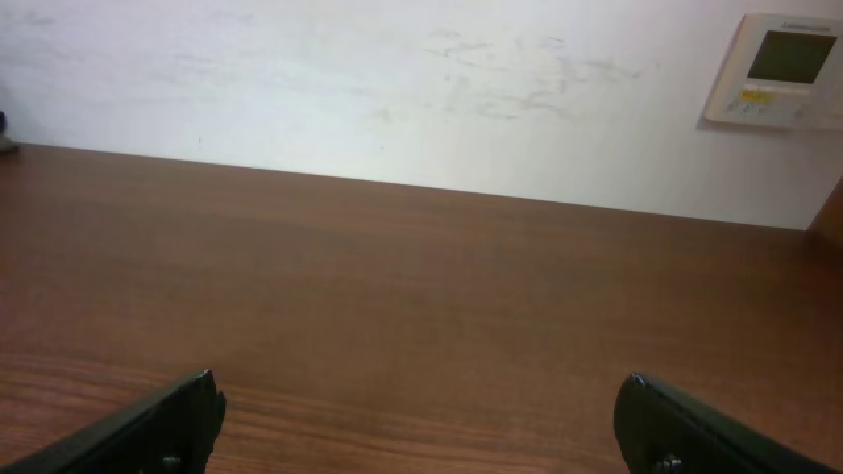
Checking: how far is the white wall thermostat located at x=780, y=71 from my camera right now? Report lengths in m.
0.521 m
